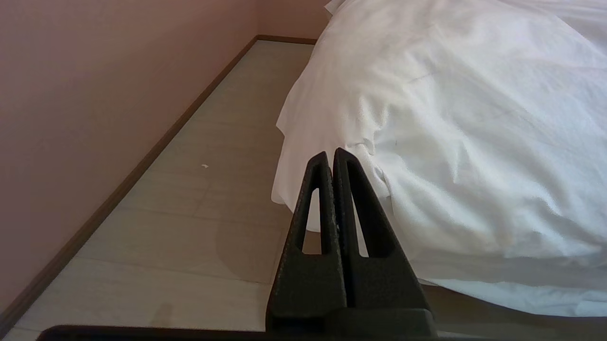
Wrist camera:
In three-dimensional space, how far apart are point (184, 301) and point (581, 284)?
A) 44.6 cm
B) 251.5 cm
C) 79.4 cm
D) 141.3 cm
C
Quick sanity check: point (184, 301) more than 120 cm out from the camera?
A) No
B) Yes
A
I'm wondering how far point (94, 307) is from point (234, 26).
A) 108.6 cm
B) 174.7 cm
B
How far is point (78, 18) from where the picture was taken?
A) 48.8 cm
B) 141.0 cm
C) 83.0 cm
D) 28.7 cm
C
Calculate the distance from point (232, 182) to point (452, 86).
A) 86.5 cm
B) 46.5 cm
C) 160.9 cm
D) 299.2 cm
A
